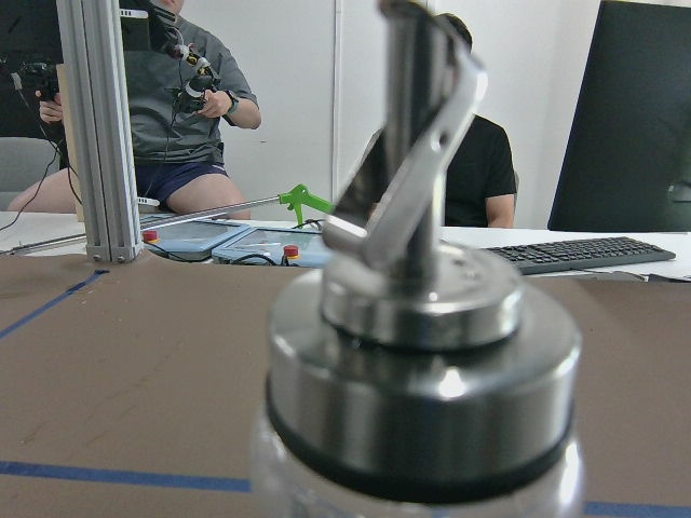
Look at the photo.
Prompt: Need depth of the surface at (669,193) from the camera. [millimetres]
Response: 750 millimetres

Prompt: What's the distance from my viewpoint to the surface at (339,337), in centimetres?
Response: 19 centimetres

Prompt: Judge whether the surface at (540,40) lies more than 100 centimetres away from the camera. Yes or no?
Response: Yes

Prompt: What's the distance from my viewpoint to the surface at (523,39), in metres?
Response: 2.33 metres

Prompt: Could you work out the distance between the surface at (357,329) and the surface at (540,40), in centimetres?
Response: 255 centimetres

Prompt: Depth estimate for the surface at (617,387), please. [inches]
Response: 16 inches

